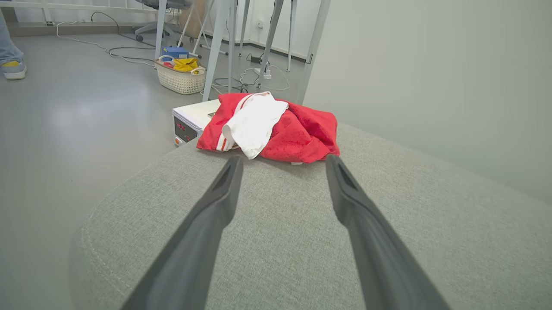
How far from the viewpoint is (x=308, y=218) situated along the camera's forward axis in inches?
10.02

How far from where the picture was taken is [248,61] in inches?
94.21

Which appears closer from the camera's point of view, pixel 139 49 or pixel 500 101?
pixel 500 101

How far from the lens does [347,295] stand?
0.195 m

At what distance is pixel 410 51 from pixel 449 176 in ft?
1.284

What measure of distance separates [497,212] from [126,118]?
135.0 centimetres

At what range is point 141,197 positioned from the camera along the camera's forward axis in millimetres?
257

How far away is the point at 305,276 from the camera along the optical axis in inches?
8.02

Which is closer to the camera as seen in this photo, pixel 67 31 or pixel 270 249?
pixel 270 249

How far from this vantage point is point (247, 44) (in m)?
3.188

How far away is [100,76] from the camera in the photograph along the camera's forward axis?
4.635ft

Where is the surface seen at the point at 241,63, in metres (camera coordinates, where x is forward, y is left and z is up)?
(2.248, 0.364, 0.904)

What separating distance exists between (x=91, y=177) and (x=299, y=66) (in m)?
2.413

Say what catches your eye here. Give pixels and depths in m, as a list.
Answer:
- woven basket (180, 78): 1.261 m

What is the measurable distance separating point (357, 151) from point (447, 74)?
0.419 metres

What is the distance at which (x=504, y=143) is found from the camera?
1.842 ft

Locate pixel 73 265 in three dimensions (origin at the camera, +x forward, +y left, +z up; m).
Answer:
(0.214, 0.218, -0.127)

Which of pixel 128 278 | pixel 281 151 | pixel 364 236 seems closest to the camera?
pixel 364 236
